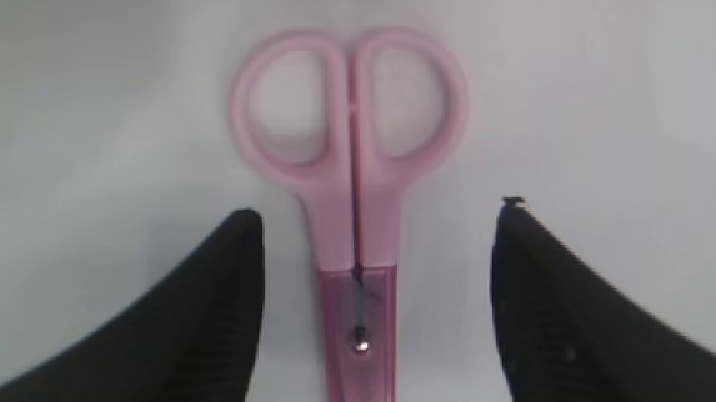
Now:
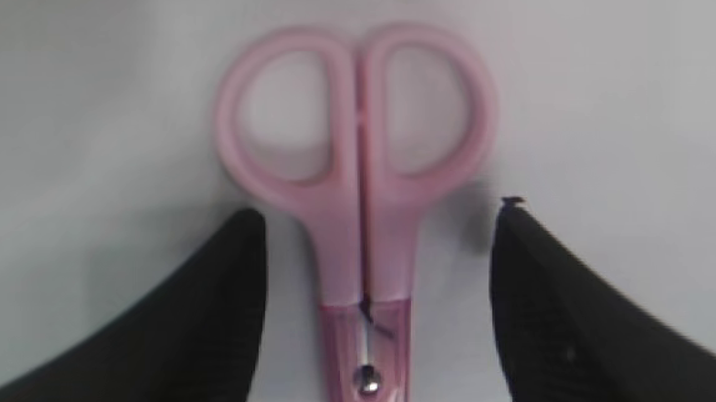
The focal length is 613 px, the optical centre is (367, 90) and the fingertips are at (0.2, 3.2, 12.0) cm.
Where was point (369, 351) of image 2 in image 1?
[361, 313]
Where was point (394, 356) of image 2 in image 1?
[382, 318]
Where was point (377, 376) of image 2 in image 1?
[368, 336]
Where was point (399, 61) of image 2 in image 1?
[385, 59]
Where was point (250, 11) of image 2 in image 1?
[259, 17]
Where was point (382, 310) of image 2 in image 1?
[372, 275]
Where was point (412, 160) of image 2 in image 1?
[397, 144]
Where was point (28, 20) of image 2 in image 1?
[70, 24]
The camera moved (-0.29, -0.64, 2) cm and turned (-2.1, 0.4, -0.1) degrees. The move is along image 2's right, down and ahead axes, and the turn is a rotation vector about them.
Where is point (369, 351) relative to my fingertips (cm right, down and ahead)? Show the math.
Same point in image 1: (361, 313)
Lens distortion: small
Without the rotation = (361, 313) rotated by (2.1, -0.4, 0.1) degrees = (356, 288)
Disparity in y = 288 - 351 = -63 px
Pixels from centre = 288 - 90 = 198 px
Depth = (focal length × move down - pixels from centre × move ahead) / disparity = (613 × (-0.64) - 198 × 2) / (-63) = (-392.32 - 396) / (-63) = -788.32 / (-63) = 12.5 cm
Right of the camera = (x - centre x) × depth / focal length = (369 - 367) × 12.5 / 613 = 0.0 cm
Down from the camera = (y - centre y) × depth / focal length = (351 - 90) × 12.5 / 613 = 5.3 cm
From the fingertips = (right, down, depth) - fingertips = (0.0, 5.3, 12.5) - (0.2, 3.2, 12.0) = (-0.2, 2.1, 0.5) cm
Would the fingertips close on that exact spot? no
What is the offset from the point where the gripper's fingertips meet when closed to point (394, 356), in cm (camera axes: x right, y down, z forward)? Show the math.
Same point in image 1: (382, 318)
Lens distortion: small
Without the rotation = (382, 318) rotated by (2.1, -0.4, 0.1) degrees = (377, 293)
Disparity in y = 293 - 356 = -63 px
Pixels from centre = 293 - 90 = 203 px
Depth = (focal length × move down - pixels from centre × move ahead) / disparity = (613 × (-0.64) - 203 × 2) / (-63) = (-392.32 - 406) / (-63) = -798.32 / (-63) = 12.7 cm
Right of the camera = (x - centre x) × depth / focal length = (394 - 367) × 12.7 / 613 = 0.6 cm
Down from the camera = (y - centre y) × depth / focal length = (356 - 90) × 12.7 / 613 = 5.5 cm
From the fingertips = (right, down, depth) - fingertips = (0.6, 5.5, 12.7) - (0.2, 3.2, 12.0) = (0.4, 2.3, 0.7) cm
Would the fingertips close on that exact spot? no
